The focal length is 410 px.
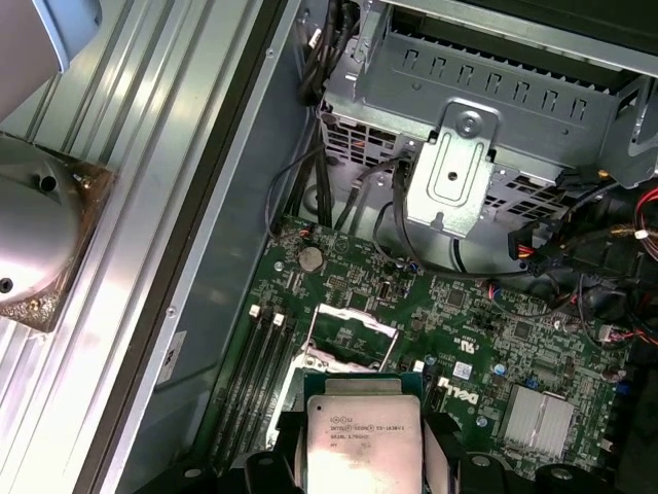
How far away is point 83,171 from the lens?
370mm

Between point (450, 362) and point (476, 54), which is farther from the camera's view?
point (450, 362)

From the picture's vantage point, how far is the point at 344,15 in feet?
0.779

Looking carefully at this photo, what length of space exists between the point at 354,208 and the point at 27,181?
0.274 m

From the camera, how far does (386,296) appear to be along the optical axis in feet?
1.079

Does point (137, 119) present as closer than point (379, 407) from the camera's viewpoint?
No

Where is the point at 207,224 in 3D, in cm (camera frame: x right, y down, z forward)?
(-5.9, -1.3, 19.6)

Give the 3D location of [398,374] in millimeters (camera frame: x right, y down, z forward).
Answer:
(28, 49, 164)

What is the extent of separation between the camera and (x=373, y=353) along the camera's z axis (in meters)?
0.330

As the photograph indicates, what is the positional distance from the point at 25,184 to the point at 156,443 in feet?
0.768

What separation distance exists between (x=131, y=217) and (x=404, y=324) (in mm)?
266

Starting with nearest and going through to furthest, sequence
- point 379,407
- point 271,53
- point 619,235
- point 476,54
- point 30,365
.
1. point 379,407
2. point 271,53
3. point 619,235
4. point 476,54
5. point 30,365

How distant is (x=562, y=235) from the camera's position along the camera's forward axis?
0.838ft

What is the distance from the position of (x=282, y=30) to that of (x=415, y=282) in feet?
0.694

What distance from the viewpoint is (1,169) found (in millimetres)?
310

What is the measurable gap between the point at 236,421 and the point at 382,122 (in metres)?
0.255

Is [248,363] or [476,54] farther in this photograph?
[248,363]

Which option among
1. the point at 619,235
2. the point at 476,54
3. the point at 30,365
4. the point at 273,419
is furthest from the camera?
the point at 30,365

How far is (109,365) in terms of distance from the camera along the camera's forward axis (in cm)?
36.3

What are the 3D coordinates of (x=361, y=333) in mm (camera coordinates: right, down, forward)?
(26, 66, 333)

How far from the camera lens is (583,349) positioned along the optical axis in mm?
322

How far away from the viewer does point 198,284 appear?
0.208 m

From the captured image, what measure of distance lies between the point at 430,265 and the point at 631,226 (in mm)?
136
